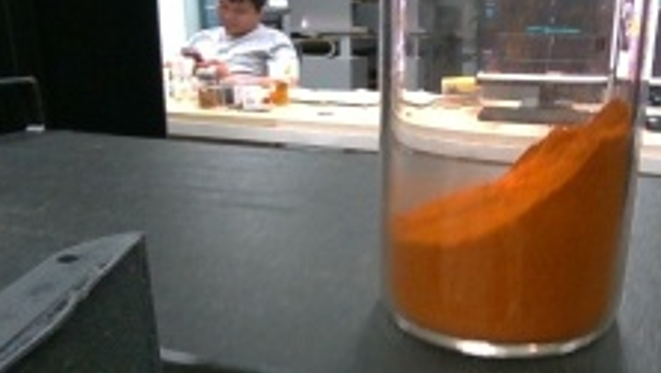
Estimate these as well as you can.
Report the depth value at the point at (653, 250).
~205mm.
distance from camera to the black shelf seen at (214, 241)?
~222mm.
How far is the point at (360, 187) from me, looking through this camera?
~292mm.
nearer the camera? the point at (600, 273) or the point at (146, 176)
The point at (600, 273).
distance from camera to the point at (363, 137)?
~1525mm.
